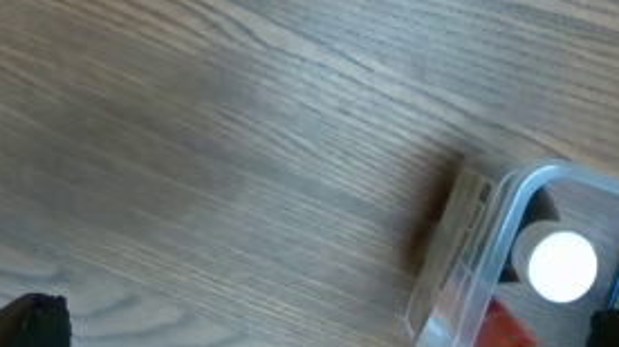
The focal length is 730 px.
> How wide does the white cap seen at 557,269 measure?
~3.3 centimeters
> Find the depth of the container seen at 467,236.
~34.2 centimeters
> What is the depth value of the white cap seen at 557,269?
~29.4 centimeters
